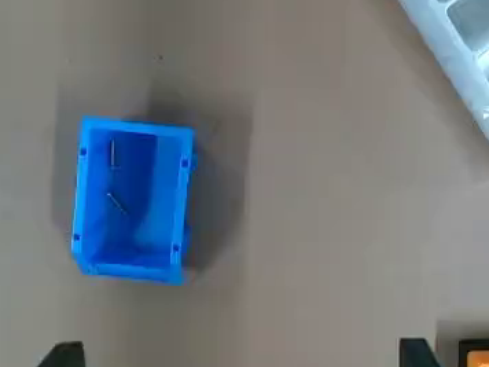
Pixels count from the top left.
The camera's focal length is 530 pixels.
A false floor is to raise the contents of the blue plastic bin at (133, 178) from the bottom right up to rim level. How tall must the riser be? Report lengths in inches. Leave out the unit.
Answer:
3.0
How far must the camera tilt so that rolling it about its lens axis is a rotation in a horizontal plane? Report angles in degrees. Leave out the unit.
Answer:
9
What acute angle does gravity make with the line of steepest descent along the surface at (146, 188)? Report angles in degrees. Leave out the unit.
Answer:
90
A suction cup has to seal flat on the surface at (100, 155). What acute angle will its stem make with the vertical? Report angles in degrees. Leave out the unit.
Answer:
84
